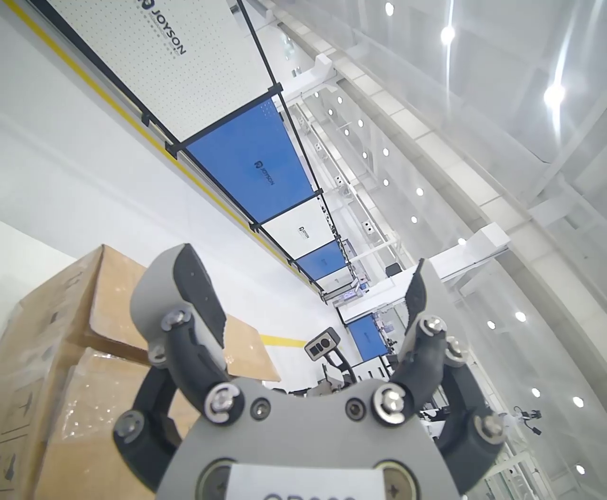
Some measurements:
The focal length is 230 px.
Query: Where along the depth axis is the spot at (84, 423), counting from the camera in cm? Use a full sentence.
Result: From the lens, the spot at (84, 423) is about 14 cm away.
Query: What is the distance between the camera and the spot at (234, 270) in cm? Use a full sentence.
Result: The spot at (234, 270) has a depth from the camera of 220 cm.
Query: When you look at this photo, can you tell me which of the two, the spot at (340, 263) or the spot at (296, 259), is positioned farther away from the camera that took it? Use a full sentence.
Result: For the spot at (340, 263) versus the spot at (296, 259), the deeper object is the spot at (340, 263).
Query: Determine whether the spot at (214, 71) is positioned farther from the camera than the spot at (246, 250). Write 1 for yes and 0 for no.
Result: 0
Query: Checking: how far is the spot at (214, 71) from the spot at (296, 259) in cm? Use a full sentence.
Result: As the crow flies, the spot at (214, 71) to the spot at (296, 259) is 329 cm.
